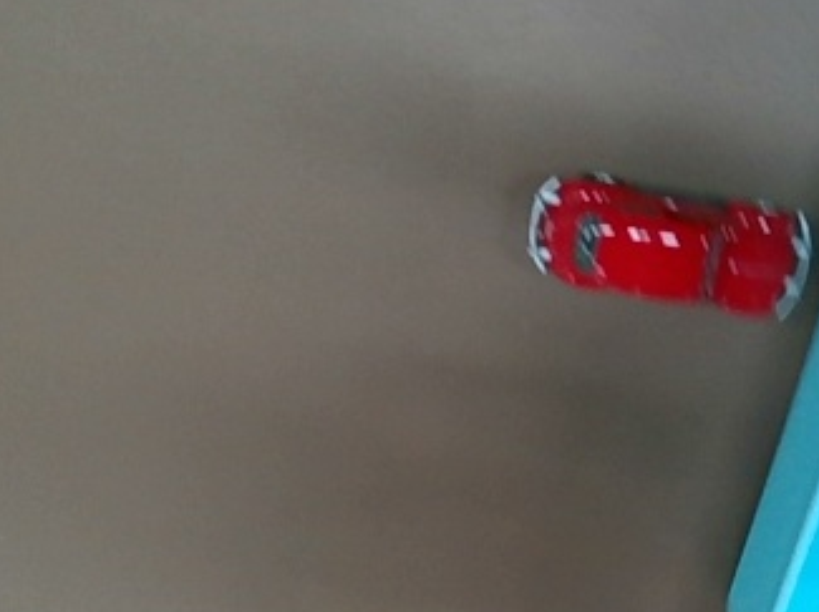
If the robot turns its camera a little to the right, does the toy move toward the middle of the view?
yes
With x increasing rightward, is the step dx from the toy to the image centre positive?
no
